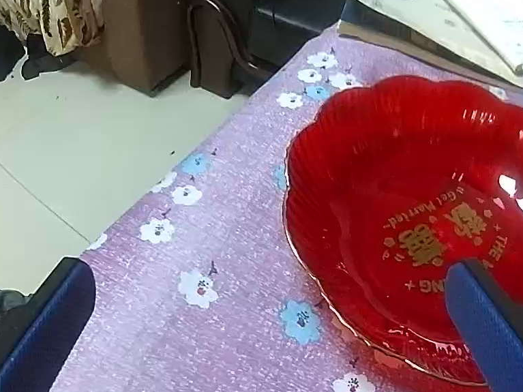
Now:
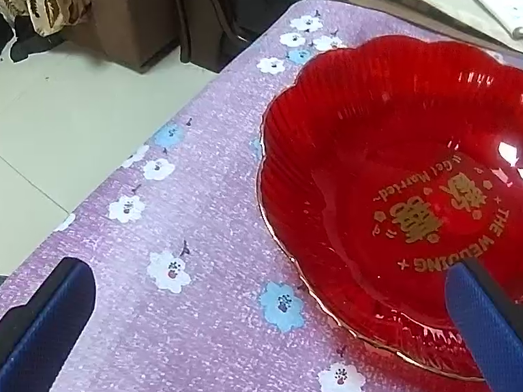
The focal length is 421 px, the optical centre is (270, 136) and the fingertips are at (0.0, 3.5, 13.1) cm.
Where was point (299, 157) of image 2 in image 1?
[317, 187]
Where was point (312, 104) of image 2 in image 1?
[330, 139]
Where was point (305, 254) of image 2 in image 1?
[324, 275]
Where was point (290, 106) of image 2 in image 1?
[310, 140]
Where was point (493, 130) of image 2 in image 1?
[494, 163]
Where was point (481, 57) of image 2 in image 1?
[484, 96]
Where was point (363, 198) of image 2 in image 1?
[375, 225]
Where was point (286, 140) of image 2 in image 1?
[306, 171]
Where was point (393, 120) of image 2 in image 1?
[402, 154]
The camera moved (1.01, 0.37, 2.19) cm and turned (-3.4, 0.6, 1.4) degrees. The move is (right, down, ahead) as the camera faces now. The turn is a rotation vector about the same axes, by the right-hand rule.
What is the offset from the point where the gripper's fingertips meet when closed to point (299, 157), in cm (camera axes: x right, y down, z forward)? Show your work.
Same point in image 1: (317, 187)
Lens distortion: too large to triangulate
Depth by eye ≈ 21.3 cm
Right of the camera = (x − centre x) × depth / focal length = (299 − 270) × 21.3 / 421 = 1.5 cm
Down from the camera = (y − centre y) × depth / focal length = (157 − 136) × 21.3 / 421 = 1.1 cm
From the fingertips = (right, down, depth) − fingertips = (1.5, 1.1, 21.3) − (0.0, 3.5, 13.1) = (1.5, -2.4, 8.2) cm
Between the fingers? no
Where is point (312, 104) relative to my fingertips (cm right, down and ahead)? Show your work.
Same point in image 1: (330, 139)
Lens distortion: small
With the camera's turn undone = (330, 139) rotated by (3.4, -0.6, -1.4) degrees = (325, 113)
Shift in x = 325 − 312 = 13 px
Pixels from centre = 325 − 270 = 55 px
Depth = (focal length × move right − pixels from centre × move ahead) / shift = (421 × 1.01 − 55 × 2.19) / 13 = (425.21 − 120.45) / 13 = 304.76 / 13 = 23.4 cm
Right of the camera = (x − centre x) × depth / focal length = (312 − 270) × 23.4 / 421 = 2.3 cm
Down from the camera = (y − centre y) × depth / focal length = (104 − 136) × 23.4 / 421 = -1.8 cm
From the fingertips = (right, down, depth) − fingertips = (2.3, -1.8, 23.4) − (0.0, 3.5, 13.1) = (2.3, -5.3, 10.3) cm
Between the fingers? no
